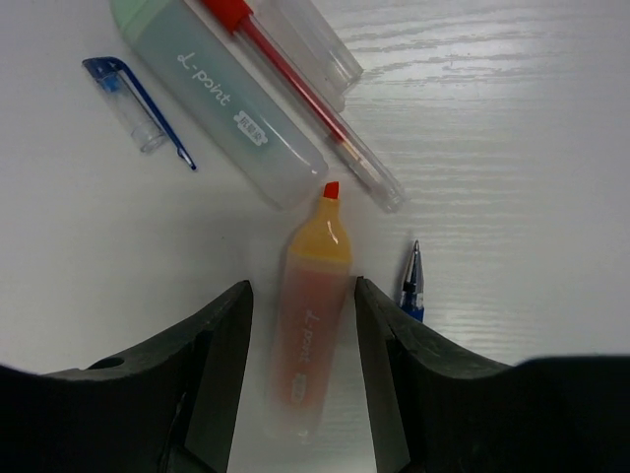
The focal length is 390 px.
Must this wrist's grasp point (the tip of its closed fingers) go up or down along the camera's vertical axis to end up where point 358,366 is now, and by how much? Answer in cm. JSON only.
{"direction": "down", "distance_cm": 3.4}

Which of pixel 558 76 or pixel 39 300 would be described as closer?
pixel 558 76

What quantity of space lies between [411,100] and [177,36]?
0.278 feet

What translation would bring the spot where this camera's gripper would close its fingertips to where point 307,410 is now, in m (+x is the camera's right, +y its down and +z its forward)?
(0.001, 0.051, 0.009)

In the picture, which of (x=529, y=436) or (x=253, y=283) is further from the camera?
(x=253, y=283)

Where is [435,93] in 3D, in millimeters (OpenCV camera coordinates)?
(42, -52, 139)

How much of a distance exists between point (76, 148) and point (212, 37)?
6.8 centimetres

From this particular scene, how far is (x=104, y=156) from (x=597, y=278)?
0.644 feet

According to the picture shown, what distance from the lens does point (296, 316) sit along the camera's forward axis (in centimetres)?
14.8

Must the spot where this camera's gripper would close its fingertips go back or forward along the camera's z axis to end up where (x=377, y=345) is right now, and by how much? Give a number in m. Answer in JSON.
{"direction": "back", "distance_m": 0.050}

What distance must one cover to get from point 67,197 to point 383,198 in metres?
0.124

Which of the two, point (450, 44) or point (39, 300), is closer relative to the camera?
point (450, 44)

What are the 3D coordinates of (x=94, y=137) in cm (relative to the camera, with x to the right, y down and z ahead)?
(-8.5, -3.9, 14.7)

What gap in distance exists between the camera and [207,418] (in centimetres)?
9.1

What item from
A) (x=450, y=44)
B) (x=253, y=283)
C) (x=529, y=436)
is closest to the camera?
(x=529, y=436)

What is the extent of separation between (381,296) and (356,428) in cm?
7.8

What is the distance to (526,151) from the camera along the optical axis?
14.1 centimetres

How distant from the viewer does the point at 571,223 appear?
0.146 m

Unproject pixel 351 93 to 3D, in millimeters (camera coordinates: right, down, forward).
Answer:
(13, -53, 140)

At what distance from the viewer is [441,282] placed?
153 millimetres

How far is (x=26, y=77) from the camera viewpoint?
0.143 m

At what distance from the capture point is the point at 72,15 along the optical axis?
13.8 cm

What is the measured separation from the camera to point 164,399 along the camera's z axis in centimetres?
6.7

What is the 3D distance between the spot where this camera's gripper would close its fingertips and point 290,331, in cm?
1.7

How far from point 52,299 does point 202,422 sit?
0.114 metres

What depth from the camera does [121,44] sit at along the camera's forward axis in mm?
140

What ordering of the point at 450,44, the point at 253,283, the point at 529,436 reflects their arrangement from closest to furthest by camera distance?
the point at 529,436 → the point at 450,44 → the point at 253,283
